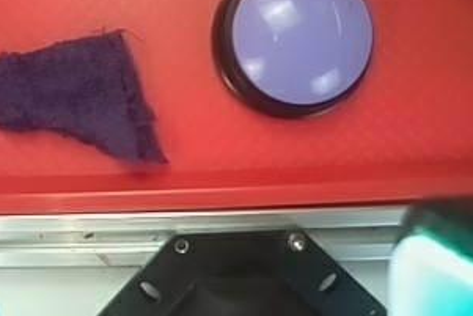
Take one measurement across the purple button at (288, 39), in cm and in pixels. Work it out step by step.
Actual span: about 8.2 cm
Endpoints: (212, 39), (373, 39)
Apparent span = 373 - 212 = 161 px
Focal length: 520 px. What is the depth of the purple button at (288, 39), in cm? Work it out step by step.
Distance = focal length * actual span / apparent span = 520 * 8.2 / 161 = 26.5 cm
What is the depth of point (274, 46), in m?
0.260
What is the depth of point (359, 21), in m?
0.262
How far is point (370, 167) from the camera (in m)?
0.288
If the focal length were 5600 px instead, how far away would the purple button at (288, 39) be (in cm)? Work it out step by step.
Distance = focal length * actual span / apparent span = 5600 * 8.2 / 161 = 285.2 cm
